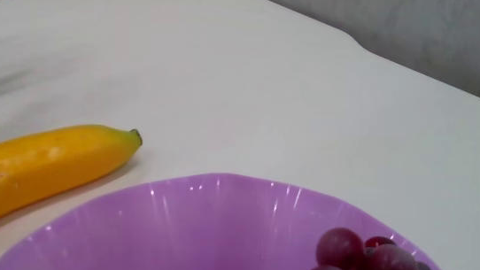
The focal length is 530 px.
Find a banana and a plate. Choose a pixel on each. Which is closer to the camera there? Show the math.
Banana: at (42, 166), depth ≈ 32.4 cm
Plate: at (157, 259), depth ≈ 28.5 cm
Depths: 28.5 < 32.4
Closer: plate
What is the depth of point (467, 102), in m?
0.55
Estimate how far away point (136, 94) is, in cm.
47.4
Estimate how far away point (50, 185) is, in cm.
33.1
